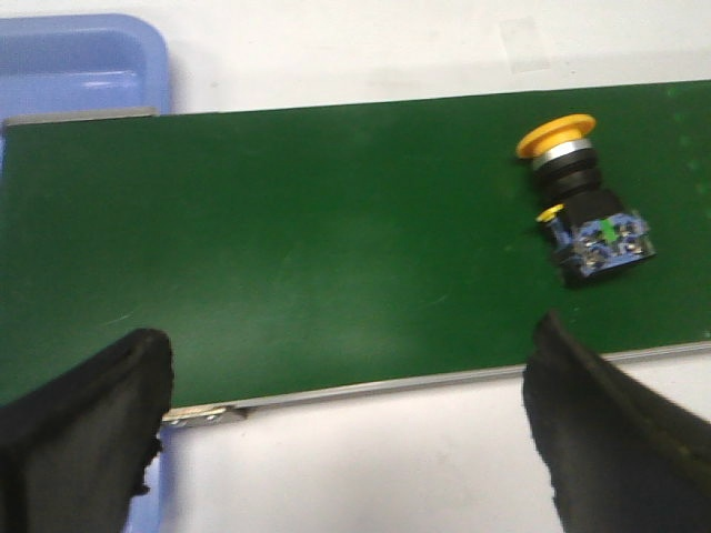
In the wrist camera view, aligning the jaws with the pale blue plastic tray at <78, 61> takes a move of 7 inches left and 2 inches up.
Looking down the gripper's axis, the fingertips are behind the pale blue plastic tray at <78, 61> by 11 inches.
